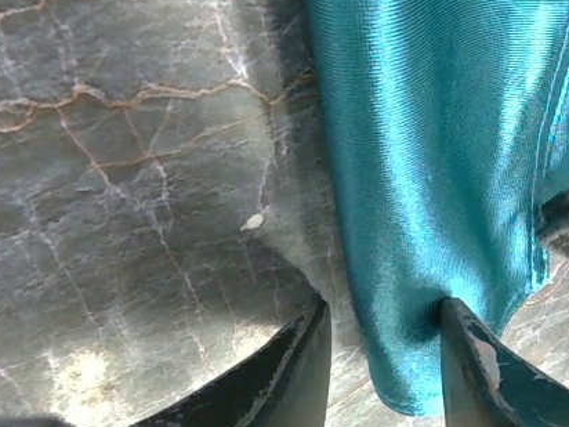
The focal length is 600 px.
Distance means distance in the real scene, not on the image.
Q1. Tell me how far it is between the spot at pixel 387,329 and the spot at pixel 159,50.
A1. 84 millimetres

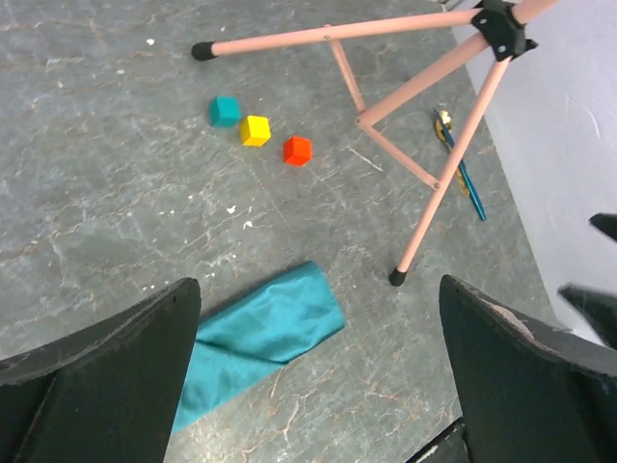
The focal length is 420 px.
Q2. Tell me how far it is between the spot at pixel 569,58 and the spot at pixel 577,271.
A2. 391 millimetres

